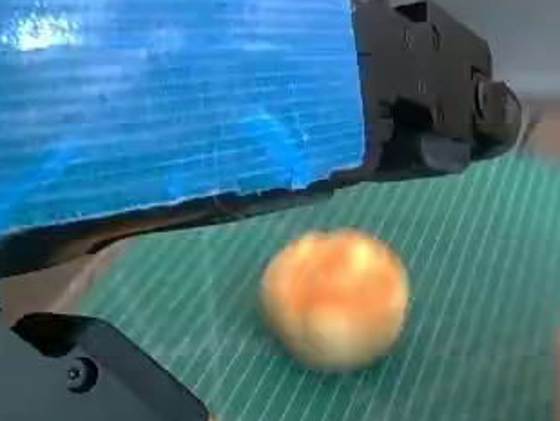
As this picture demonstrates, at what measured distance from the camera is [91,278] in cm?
41.9

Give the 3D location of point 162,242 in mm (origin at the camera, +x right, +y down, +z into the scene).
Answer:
(-70, 20, 445)

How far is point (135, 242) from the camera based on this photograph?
44.4 centimetres

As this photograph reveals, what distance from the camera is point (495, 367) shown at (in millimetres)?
375

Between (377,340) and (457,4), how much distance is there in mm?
813

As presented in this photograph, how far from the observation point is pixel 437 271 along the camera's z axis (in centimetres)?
43.4

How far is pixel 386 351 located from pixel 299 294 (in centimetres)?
5.9

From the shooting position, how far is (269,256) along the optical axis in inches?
17.26

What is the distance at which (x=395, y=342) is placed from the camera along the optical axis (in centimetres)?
38.0

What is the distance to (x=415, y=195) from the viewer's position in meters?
0.493

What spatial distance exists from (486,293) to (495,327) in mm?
29

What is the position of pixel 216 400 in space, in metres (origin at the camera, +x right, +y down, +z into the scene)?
(-0.032, 0.095, 0.356)

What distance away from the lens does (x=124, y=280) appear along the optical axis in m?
0.419

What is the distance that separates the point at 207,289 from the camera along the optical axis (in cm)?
41.5

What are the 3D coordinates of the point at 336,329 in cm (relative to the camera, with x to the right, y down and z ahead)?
(2.8, 6.0, 35.3)
